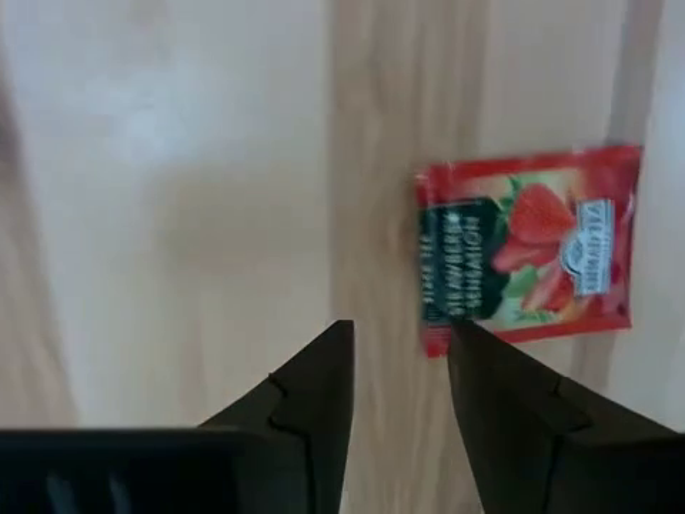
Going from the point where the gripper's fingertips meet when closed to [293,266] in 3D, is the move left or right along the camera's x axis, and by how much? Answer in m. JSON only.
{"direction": "left", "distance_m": 0.031}

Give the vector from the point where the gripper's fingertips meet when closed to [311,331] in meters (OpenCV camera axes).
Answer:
(-0.025, 0.005, 0.049)

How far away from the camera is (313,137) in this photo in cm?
13.9

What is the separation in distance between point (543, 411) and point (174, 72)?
12.5 centimetres

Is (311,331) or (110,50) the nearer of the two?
(110,50)

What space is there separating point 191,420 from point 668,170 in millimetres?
186

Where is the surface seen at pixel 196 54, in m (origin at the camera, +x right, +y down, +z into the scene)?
(-0.040, -0.056, 0.130)

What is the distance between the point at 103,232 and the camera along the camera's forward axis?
0.143m

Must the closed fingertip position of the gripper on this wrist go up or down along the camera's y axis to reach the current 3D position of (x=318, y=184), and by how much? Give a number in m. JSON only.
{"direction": "up", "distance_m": 0.042}

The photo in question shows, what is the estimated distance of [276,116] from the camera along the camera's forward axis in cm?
13.6

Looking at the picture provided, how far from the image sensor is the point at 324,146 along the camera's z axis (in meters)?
0.140

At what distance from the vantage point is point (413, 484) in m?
0.181

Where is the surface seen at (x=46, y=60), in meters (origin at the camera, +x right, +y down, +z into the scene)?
(-0.080, -0.053, 0.128)

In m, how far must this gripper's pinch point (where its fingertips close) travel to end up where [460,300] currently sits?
0.054

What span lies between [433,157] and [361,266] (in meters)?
0.041

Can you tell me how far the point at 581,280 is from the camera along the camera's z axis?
0.157m

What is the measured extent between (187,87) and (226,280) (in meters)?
0.058

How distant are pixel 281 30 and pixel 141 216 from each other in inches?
2.68

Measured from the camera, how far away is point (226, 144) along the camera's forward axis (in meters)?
0.138

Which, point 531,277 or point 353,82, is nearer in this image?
point 353,82

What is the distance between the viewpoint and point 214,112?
0.135 meters

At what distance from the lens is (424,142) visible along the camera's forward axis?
14.2 centimetres

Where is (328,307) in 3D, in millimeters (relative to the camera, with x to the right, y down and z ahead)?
(-4, 17, 156)

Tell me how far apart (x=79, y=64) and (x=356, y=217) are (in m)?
0.088
